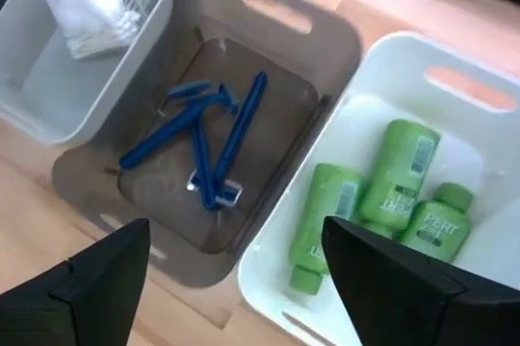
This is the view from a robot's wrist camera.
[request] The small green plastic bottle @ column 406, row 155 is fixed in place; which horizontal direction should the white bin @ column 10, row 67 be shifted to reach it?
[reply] right
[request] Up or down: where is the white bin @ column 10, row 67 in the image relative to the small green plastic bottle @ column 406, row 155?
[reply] up
